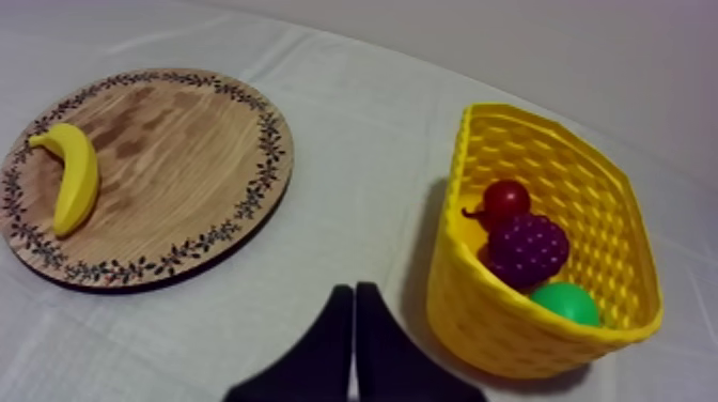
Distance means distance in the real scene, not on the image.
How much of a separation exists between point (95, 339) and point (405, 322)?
226mm

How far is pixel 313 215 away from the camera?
0.351 metres

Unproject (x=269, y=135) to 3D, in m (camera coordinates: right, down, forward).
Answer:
(-0.099, -0.066, 0.396)

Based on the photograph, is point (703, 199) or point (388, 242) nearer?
point (388, 242)

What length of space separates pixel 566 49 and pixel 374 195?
40.2 centimetres

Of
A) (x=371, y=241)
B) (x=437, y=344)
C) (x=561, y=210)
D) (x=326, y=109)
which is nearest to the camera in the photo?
(x=437, y=344)

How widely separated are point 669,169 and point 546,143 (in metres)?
0.428

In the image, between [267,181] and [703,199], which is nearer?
[267,181]

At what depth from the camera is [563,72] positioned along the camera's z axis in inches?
22.32

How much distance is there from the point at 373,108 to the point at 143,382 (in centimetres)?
37.9

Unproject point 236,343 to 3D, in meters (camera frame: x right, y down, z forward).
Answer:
(-0.090, 0.095, 0.257)

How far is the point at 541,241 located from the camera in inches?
12.68

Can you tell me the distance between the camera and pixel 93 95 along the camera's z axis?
387mm

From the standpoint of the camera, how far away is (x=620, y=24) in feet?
1.627

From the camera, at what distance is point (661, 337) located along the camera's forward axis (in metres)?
0.337

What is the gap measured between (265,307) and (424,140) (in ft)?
0.876

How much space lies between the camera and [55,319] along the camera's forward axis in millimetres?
225

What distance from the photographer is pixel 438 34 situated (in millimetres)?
586

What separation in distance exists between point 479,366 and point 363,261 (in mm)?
122

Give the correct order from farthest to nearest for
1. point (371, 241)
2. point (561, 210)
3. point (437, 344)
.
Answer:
point (561, 210), point (371, 241), point (437, 344)

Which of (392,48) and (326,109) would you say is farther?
(392,48)

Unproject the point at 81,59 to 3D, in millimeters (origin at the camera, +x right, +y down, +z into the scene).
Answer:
(-395, -196, 442)

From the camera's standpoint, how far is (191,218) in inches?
12.19
